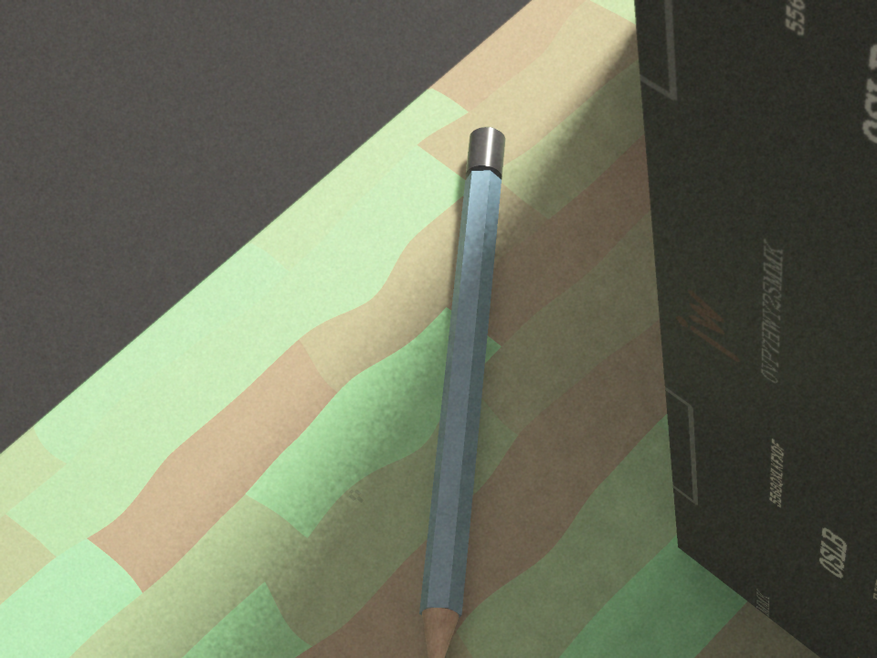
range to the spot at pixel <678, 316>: 8.7 in
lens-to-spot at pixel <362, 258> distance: 13.4 in
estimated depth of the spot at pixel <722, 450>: 9.6 in
